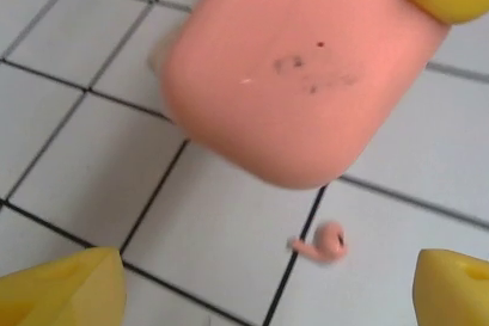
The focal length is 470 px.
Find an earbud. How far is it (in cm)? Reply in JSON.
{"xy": [328, 247], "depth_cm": 26.1}
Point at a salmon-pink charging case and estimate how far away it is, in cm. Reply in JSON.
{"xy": [304, 43], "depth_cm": 8.5}
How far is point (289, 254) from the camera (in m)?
0.272
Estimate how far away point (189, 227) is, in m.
0.292
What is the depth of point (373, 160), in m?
0.295
